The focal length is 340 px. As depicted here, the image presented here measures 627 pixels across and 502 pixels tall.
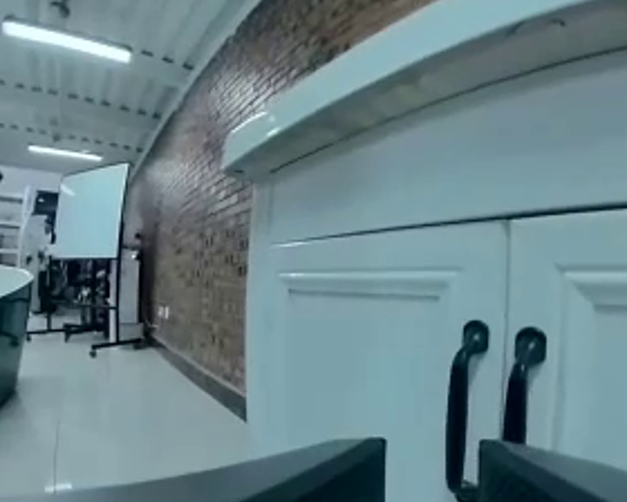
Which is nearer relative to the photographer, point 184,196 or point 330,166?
point 330,166

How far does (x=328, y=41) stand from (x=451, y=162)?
132.0 centimetres

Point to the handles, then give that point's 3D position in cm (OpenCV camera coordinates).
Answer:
[518,388], at (10.2, 7.2, 14.3)

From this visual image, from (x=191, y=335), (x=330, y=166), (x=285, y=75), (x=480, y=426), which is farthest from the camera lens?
(x=191, y=335)

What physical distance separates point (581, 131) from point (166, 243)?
3084 mm

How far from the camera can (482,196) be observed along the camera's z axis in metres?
0.19

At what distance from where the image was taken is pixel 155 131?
4.16m

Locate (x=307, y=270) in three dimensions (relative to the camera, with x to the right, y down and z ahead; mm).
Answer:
(-6, 18, 336)

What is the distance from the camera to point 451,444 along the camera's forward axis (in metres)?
0.17

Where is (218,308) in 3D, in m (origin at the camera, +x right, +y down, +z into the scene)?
(-0.516, 0.298, 1.871)

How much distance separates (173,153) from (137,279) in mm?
1263

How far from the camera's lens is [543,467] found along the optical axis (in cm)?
6.3

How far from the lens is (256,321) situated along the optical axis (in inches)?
16.60

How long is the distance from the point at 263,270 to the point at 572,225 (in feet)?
1.11

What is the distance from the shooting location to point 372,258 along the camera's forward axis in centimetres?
26.2

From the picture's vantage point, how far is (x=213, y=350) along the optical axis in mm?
1915

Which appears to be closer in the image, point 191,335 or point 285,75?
point 285,75

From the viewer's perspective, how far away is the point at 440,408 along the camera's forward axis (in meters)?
0.19
